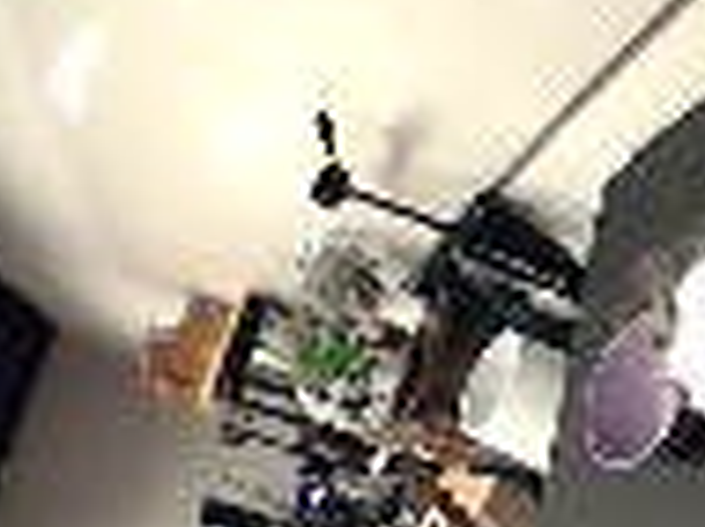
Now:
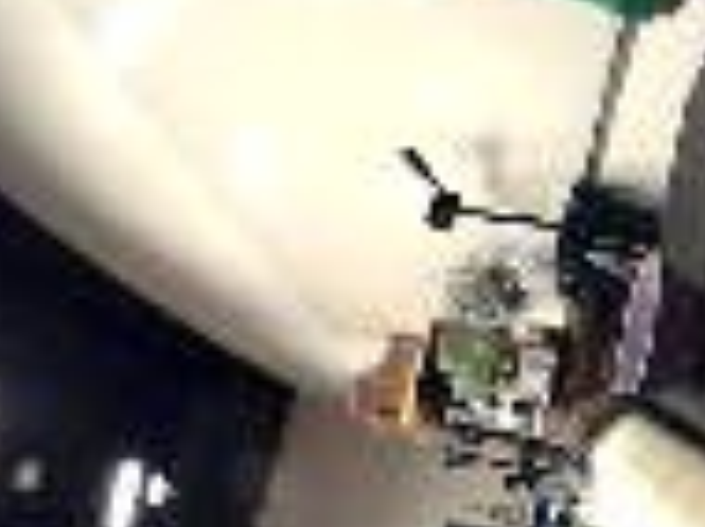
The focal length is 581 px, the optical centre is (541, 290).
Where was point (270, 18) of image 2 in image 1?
out of view
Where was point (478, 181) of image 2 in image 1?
[369, 164]
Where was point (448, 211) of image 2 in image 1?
[337, 189]
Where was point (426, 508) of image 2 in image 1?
[189, 481]
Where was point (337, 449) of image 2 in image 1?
[100, 404]
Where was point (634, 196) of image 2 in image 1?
[542, 222]
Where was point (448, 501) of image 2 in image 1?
[213, 474]
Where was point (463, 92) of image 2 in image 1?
[405, 69]
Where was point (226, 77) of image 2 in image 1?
out of view
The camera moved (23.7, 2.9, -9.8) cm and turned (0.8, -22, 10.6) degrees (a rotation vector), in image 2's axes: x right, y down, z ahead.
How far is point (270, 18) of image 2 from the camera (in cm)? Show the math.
In image 1: out of view, so can't triangulate
Depth by eye ≈ 101.6 cm
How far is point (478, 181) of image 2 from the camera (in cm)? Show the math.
In image 1: (369, 164)
Lens distortion: small
Without the rotation = (369, 164) rotated by (-0.8, 22, -10.6) degrees = (577, 190)
Shift in x = 577 − 478 = 99 px
Pixels from centre = 577 − 541 = 36 px
Depth = (focal length × move right − pixels from centre × move ahead) / shift = (581 × 23.7 − 36 × (-9.8)) / 99 = (13769.7 − (-352.8)) / 99 = 14122.5 / 99 = 142.7 cm
